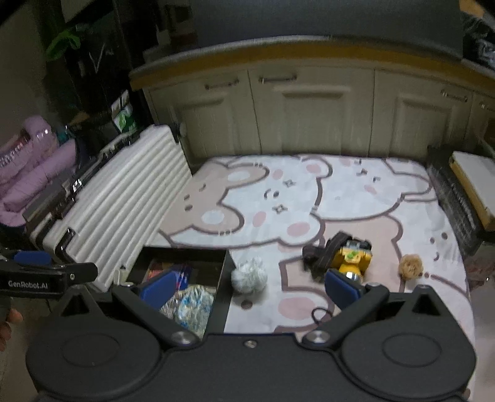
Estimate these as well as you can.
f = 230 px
[request] In the picture, if the tan pompom slid a little to the right, would the sideways gap between the tan pompom and the white yarn ball widen?
[reply] yes
[request] If the picture were gradually cropped from its left side, which of the white yarn ball or the tan pompom would survive longer?
[reply] the tan pompom
